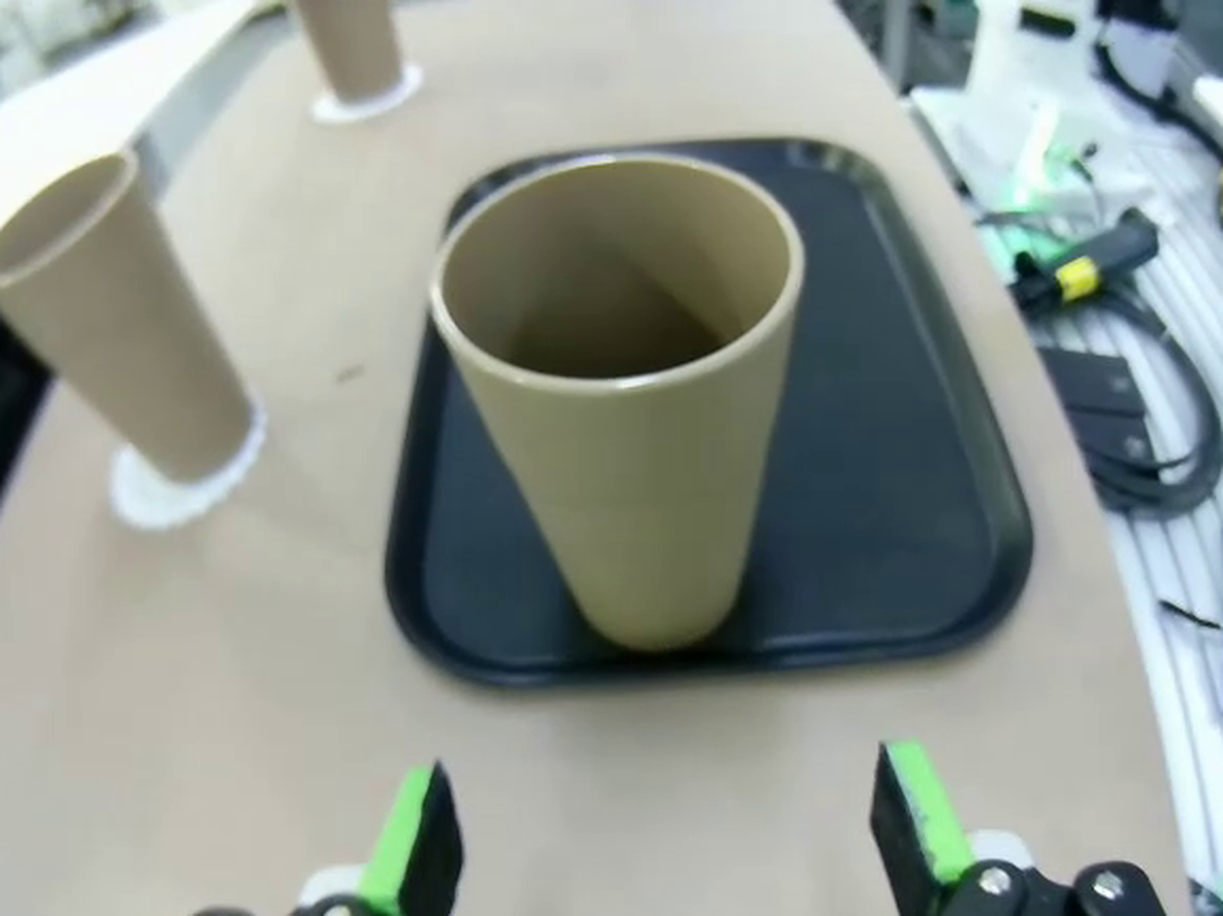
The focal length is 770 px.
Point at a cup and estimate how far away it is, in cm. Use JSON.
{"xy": [621, 392], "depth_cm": 14.4}
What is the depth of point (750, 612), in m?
0.288
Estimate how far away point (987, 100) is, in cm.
59.5
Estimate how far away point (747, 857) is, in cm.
24.2
